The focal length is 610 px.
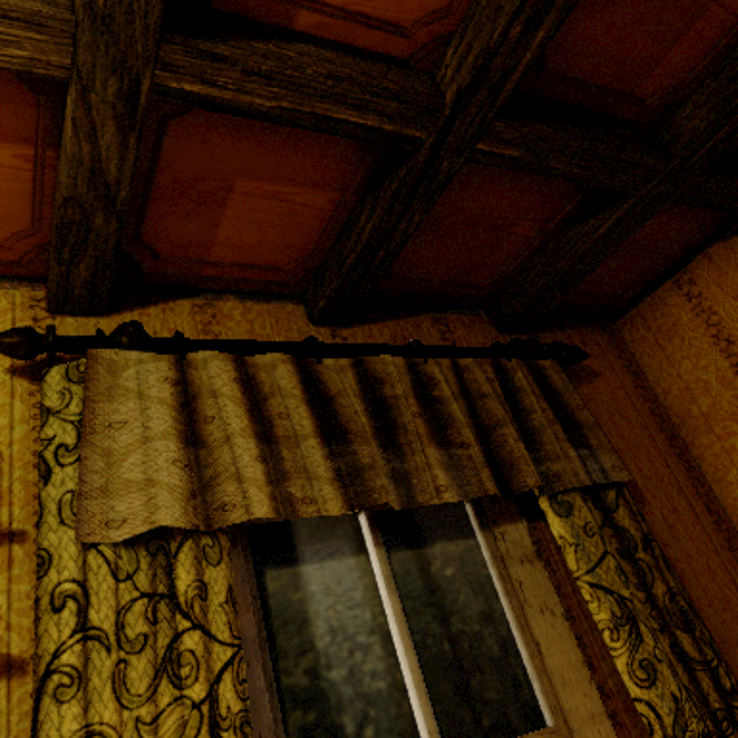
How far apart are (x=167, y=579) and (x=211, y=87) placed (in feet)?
3.50

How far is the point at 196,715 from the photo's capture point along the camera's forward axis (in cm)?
119

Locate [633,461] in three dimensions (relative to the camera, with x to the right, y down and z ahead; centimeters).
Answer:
(102, 36, 252)

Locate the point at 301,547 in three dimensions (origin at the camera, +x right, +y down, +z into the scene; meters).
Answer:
(-0.20, 0.51, 1.74)

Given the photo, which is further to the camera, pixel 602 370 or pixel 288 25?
pixel 602 370

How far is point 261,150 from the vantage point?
1591 millimetres

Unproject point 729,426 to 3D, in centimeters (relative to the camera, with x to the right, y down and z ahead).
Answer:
(141, 23, 259)

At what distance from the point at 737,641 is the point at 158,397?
82.7 inches

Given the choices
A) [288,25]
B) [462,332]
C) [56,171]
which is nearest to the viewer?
[288,25]

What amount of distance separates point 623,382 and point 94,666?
2.38m

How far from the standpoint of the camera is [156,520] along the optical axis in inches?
50.1

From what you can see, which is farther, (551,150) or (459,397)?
(459,397)

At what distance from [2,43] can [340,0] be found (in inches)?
27.2

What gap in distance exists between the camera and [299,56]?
133 cm

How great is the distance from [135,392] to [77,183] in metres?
0.51

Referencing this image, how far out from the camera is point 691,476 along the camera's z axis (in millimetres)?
2634

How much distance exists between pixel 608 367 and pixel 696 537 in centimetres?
76

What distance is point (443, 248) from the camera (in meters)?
2.19

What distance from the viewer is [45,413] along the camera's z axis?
1398mm

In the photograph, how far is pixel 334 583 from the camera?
67.9 inches

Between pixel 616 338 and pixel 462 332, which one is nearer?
pixel 462 332

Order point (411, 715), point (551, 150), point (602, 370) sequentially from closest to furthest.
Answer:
point (411, 715), point (551, 150), point (602, 370)

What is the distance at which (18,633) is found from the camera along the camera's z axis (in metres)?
1.26
